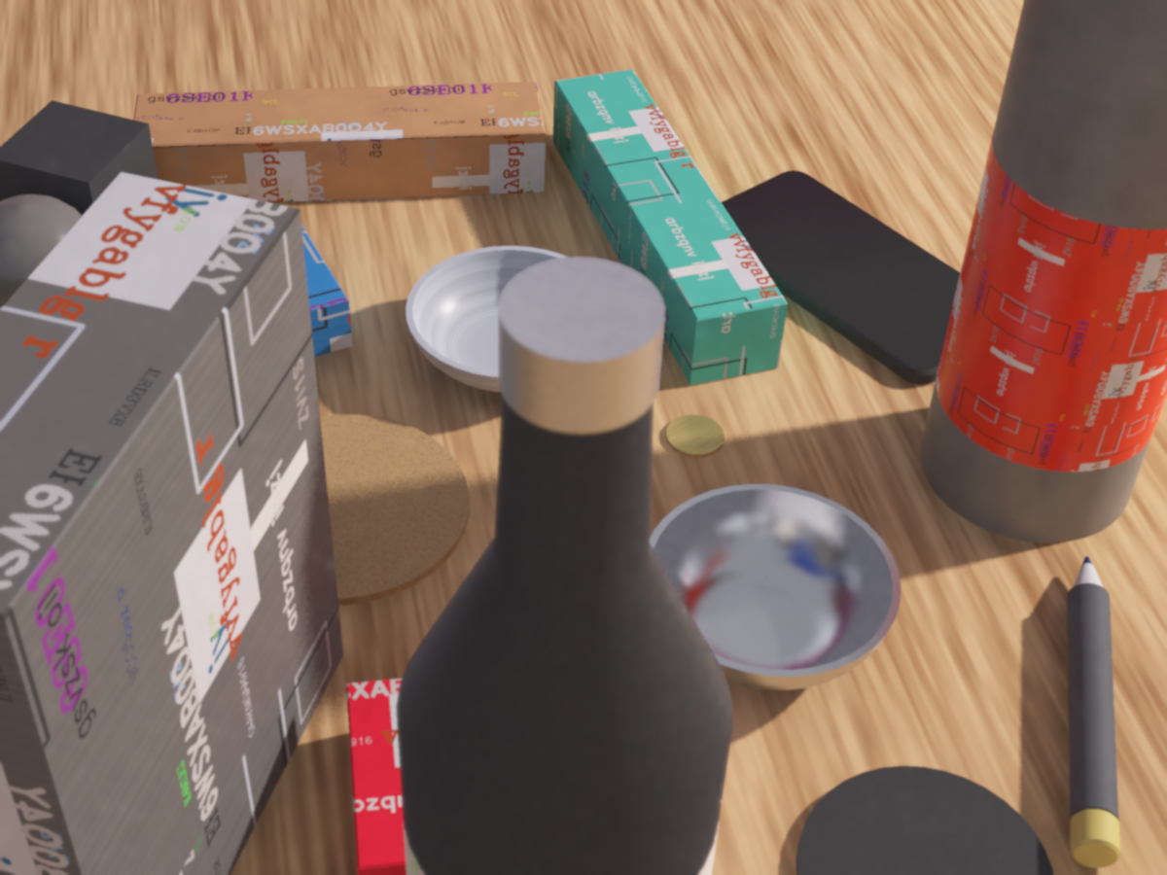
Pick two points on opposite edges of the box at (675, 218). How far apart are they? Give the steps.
True size: about 5.4 cm
Edge pixels: (616, 252), (716, 196)
Apparent size = sqrt((716 - 616)^2 + (252 - 196)^2) = 115 px
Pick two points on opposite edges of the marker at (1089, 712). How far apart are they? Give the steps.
True size: about 1.5 cm
Edge pixels: (1069, 713), (1113, 711)
Apparent size = sqrt((1113 - 1069)^2 + (713 - 711)^2) = 44 px
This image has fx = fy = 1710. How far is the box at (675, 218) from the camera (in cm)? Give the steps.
Depth = focal length * true size / apparent size = 1710 * 5.4 / 115 = 80.3 cm
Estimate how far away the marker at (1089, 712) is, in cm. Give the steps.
Depth = focal length * true size / apparent size = 1710 * 1.5 / 44 = 58.3 cm
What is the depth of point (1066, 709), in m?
0.625
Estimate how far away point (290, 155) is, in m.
0.819
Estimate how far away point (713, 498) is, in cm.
65.7
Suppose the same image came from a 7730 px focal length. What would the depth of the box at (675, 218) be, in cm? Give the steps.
Depth = focal length * true size / apparent size = 7730 * 5.4 / 115 = 363.0 cm
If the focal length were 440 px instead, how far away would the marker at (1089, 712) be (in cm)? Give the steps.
Depth = focal length * true size / apparent size = 440 * 1.5 / 44 = 15.0 cm
